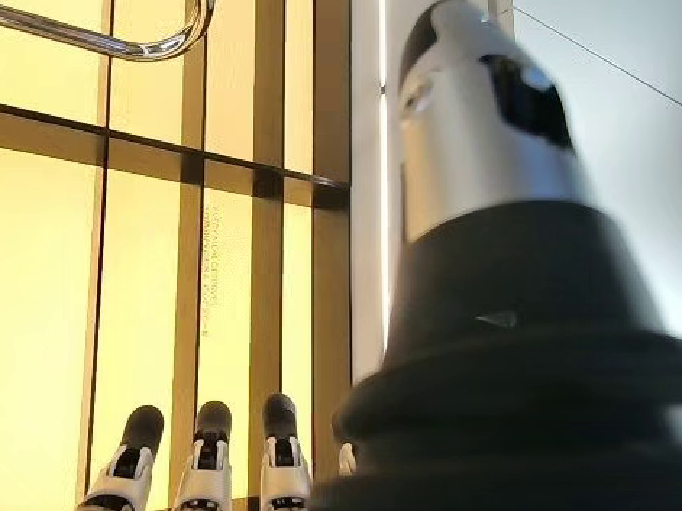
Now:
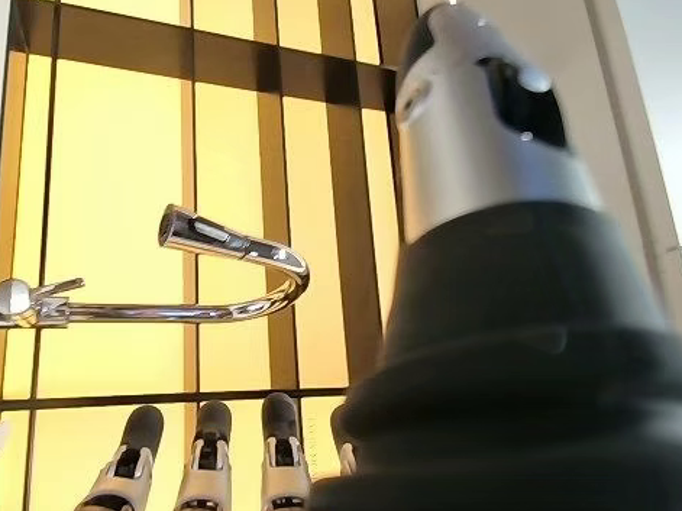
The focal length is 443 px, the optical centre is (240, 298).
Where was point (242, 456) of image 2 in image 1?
[146, 216]
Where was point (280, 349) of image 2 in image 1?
[191, 133]
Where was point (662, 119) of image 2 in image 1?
out of view
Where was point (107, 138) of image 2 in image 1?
out of view
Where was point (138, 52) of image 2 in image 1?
out of view
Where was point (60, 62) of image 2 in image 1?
out of view
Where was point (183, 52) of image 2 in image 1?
out of view
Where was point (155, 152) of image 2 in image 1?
out of view
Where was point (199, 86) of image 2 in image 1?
out of view
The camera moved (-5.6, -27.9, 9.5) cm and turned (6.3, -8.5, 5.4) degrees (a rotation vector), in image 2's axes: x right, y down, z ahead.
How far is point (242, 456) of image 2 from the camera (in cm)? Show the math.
Same point in image 1: (146, 216)
Lens distortion: small
Corrected for the turn = (146, 216) rotated by (-6.3, 8.5, -5.4) degrees = (209, 273)
Shift in y = 273 - 456 = -183 px
Pixels from centre = 273 - 298 = -25 px
Depth = (focal length * move down - pixels from centre * move ahead) / shift = (443 * (-27.9) - (-25) * 9.5) / (-183) = (-12359.7 - (-237.5)) / (-183) = -12122.2 / (-183) = 66.2 cm
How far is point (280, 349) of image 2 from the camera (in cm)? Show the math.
Same point in image 1: (191, 133)
Lens distortion: small
Corrected for the turn = (191, 133) rotated by (-6.3, 8.5, -5.4) degrees = (245, 190)
Shift in y = 190 - 349 = -159 px
Pixels from centre = 190 - 298 = -108 px
Depth = (focal length * move down - pixels from centre * move ahead) / shift = (443 * (-27.9) - (-108) * 9.5) / (-159) = (-12359.7 - (-1026)) / (-159) = -11333.7 / (-159) = 71.3 cm
